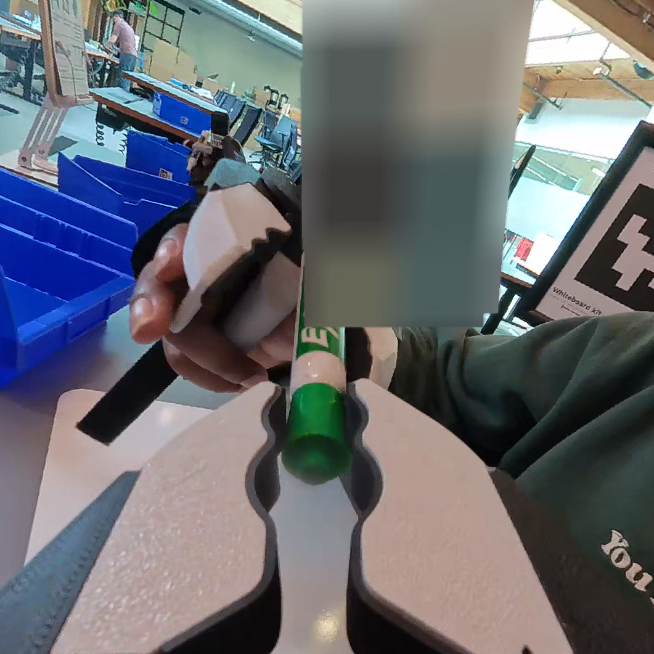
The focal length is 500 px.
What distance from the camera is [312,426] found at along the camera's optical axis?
0.124 m

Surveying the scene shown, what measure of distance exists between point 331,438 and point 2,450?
0.937 ft

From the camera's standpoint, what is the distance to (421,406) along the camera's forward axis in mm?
476

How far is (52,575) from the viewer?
6.6 centimetres

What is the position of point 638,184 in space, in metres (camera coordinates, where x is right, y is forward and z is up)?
(0.453, 0.789, 0.190)

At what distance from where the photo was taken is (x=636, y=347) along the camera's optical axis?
1.300 feet

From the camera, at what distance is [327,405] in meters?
0.131

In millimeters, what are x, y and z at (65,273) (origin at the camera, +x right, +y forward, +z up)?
(-268, 522, 45)

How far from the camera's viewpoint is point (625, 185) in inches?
31.40

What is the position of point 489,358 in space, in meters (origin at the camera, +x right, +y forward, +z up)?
(0.151, 0.465, -0.037)

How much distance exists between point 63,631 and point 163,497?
2.7cm

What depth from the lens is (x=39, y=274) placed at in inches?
20.63

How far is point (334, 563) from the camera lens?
0.323 meters

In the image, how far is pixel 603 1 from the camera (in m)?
5.218
